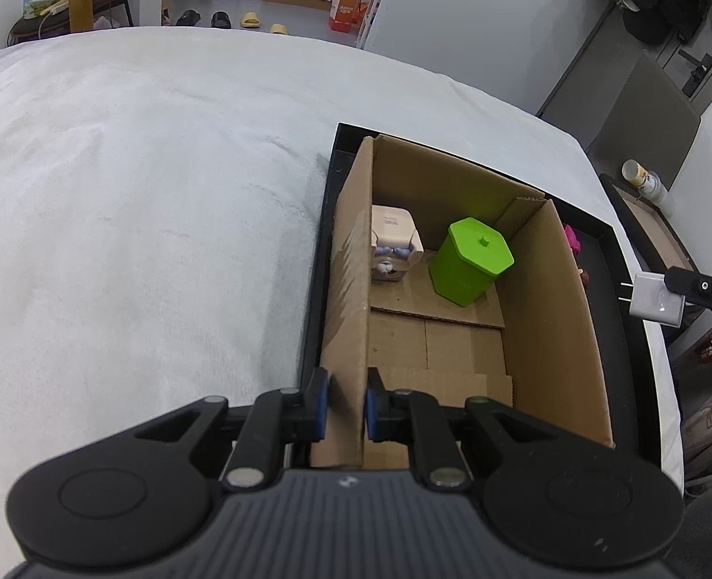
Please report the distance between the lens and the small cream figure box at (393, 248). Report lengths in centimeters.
Depth: 23.3 cm.
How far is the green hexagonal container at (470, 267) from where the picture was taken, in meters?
It's roughly 0.240 m from the lens.
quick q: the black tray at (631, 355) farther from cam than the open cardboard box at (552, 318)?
yes
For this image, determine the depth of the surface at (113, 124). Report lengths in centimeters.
Somewhere near 29.9 cm.
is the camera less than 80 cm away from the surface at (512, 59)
no
